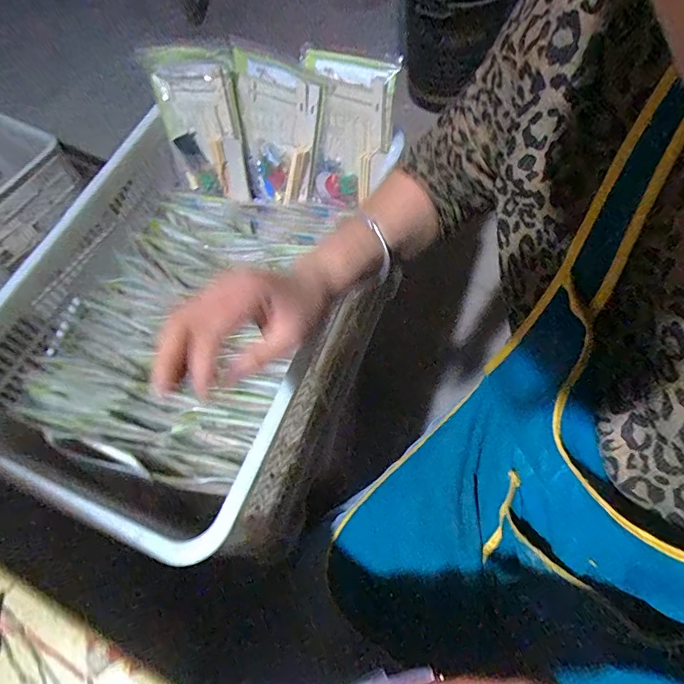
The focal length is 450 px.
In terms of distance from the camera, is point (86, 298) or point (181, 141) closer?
point (86, 298)

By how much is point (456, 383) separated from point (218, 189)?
2.293 ft

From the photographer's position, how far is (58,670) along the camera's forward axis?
0.286 meters

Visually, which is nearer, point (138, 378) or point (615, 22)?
point (615, 22)

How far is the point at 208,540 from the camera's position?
408 mm

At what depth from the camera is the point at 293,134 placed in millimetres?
684

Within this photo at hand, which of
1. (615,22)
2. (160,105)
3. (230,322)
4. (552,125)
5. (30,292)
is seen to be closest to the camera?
(615,22)

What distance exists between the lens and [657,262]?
0.204 metres

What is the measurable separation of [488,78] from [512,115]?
0.043m

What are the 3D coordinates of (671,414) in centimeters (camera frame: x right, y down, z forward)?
(16.1, 3.5, 21.9)

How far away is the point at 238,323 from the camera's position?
0.303 metres

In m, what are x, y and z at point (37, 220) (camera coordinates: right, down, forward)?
(-0.902, -0.359, 1.326)

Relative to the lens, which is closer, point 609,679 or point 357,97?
point 609,679

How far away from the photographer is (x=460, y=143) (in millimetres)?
364

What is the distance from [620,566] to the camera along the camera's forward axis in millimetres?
287

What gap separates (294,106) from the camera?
648 mm

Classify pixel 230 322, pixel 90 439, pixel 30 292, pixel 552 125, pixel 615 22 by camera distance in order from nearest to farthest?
pixel 615 22 → pixel 552 125 → pixel 230 322 → pixel 90 439 → pixel 30 292

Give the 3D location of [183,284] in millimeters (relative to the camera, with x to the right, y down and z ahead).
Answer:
(-237, -86, 668)

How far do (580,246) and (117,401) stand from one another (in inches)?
22.51

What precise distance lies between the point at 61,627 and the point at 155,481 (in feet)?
0.797

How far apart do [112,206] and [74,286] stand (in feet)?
0.451

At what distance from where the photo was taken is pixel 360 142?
0.642m

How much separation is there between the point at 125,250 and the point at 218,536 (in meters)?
0.487
